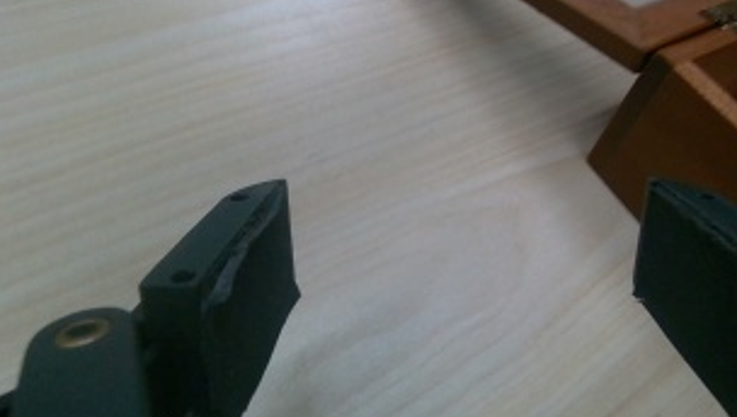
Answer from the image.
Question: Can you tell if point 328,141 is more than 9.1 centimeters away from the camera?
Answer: yes

